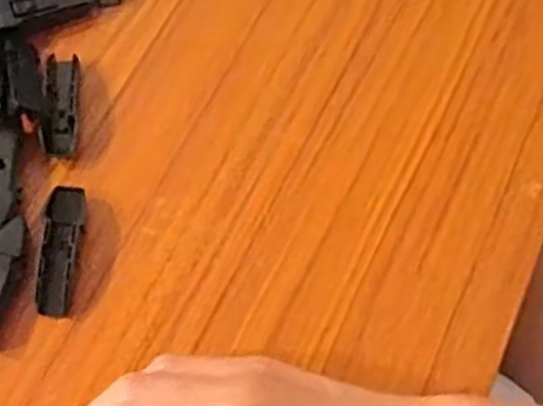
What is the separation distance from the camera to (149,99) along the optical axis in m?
0.366

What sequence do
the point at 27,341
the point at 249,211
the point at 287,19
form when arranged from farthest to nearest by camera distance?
1. the point at 287,19
2. the point at 249,211
3. the point at 27,341

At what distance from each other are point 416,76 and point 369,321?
0.120 m

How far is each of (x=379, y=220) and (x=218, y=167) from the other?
0.239 feet

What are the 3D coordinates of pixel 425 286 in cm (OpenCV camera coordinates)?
(6.2, 3.4, 34.8)

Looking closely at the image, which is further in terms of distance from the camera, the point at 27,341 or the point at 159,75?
the point at 159,75

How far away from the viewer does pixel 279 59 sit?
381 mm

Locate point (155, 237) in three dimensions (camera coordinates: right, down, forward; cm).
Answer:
(-4.9, 1.4, 34.0)

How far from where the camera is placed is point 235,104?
37.0 centimetres

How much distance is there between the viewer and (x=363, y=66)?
1.263 ft

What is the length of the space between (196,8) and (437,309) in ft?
0.581

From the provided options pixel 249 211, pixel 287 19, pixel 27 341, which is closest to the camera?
pixel 27 341

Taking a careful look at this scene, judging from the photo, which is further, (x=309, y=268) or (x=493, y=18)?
(x=493, y=18)

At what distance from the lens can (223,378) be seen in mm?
278

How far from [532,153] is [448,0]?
87 millimetres

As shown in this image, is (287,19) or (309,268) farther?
(287,19)

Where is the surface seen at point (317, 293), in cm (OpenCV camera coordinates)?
(1.8, 3.7, 34.1)

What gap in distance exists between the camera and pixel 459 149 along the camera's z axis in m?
0.375

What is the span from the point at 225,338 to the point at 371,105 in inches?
5.05

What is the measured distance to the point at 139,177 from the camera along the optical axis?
350mm

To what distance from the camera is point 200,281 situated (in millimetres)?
336

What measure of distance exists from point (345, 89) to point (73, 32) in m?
0.130

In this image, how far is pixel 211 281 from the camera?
337 millimetres
